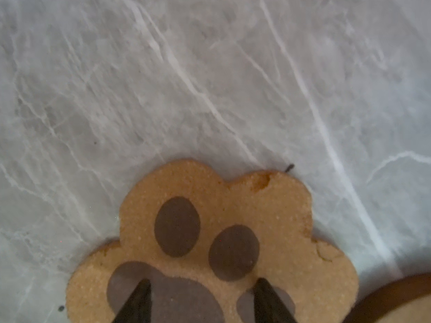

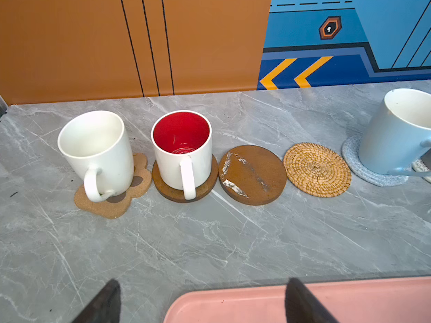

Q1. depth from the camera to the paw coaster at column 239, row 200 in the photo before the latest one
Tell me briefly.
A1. 9.9cm, roughly.

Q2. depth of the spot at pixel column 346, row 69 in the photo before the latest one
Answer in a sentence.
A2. It's roughly 10.0cm from the lens.

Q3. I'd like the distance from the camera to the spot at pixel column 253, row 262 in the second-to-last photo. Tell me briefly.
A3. Roughly 10.1cm.

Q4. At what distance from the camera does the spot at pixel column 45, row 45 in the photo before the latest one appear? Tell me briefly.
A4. Close to 9.9cm.

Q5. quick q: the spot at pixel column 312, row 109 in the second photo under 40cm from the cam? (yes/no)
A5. No

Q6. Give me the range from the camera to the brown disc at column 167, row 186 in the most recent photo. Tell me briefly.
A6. Around 35.9cm.

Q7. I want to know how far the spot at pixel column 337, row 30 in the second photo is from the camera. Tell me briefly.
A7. About 50.0cm.

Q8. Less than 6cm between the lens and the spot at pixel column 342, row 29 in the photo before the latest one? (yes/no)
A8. No

